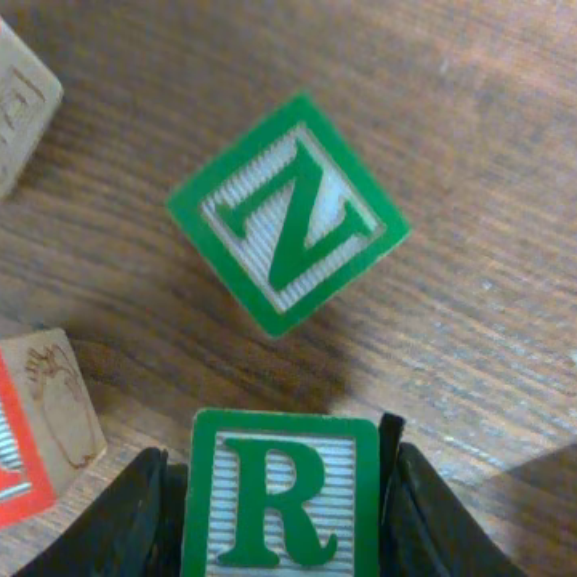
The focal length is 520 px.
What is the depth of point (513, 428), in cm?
11.7
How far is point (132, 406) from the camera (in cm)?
11.8
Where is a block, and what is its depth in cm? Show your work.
Position in the image: (286, 467)
Edges: (188, 493), (377, 497)
Size in the image = √((377 - 188)² + (497 - 493)²) = 189 px
Actual size ≈ 2.9 cm
Depth = focal length · actual size / size in the image = 520 · 2.9 / 189 = 8.0 cm
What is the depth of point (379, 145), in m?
0.118
